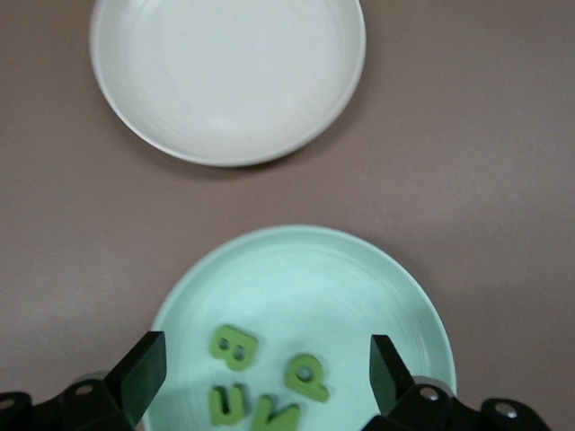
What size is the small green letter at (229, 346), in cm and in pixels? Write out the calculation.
Actual size ≈ 3.0 cm
Edge pixels: (212, 338), (252, 358)
Apparent size = √((252 − 212)² + (358 − 338)²) = 45 px
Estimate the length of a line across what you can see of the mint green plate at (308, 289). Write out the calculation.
Actual size ≈ 18.5 cm
Edge pixels: (154, 328), (443, 328)
Apparent size = 443 − 154 = 289 px
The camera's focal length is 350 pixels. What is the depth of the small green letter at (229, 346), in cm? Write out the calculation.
Depth = focal length × actual size / apparent size = 350 × 3.0 / 45 = 23.3 cm
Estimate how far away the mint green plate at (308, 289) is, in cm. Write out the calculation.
Depth = focal length × actual size / apparent size = 350 × 18.5 / 289 = 22.4 cm
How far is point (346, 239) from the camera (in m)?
0.228
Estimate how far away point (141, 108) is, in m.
0.251
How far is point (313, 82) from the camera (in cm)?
26.3
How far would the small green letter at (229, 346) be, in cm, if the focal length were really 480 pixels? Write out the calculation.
Depth = focal length × actual size / apparent size = 480 × 3.0 / 45 = 32.0 cm
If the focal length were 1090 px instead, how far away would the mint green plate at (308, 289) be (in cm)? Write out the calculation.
Depth = focal length × actual size / apparent size = 1090 × 18.5 / 289 = 69.8 cm
